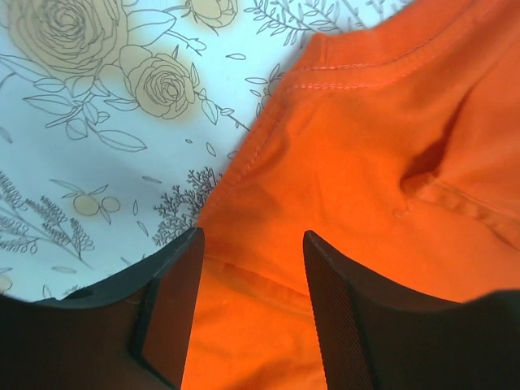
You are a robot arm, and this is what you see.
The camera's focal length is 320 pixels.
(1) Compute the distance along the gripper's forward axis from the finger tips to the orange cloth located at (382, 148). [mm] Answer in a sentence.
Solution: Along the tool axis, the orange cloth located at (382, 148) sits beyond the tool tip by 48mm.
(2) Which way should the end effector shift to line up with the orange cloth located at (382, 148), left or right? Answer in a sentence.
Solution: In the photo, the orange cloth located at (382, 148) is found to the right of the gripper.
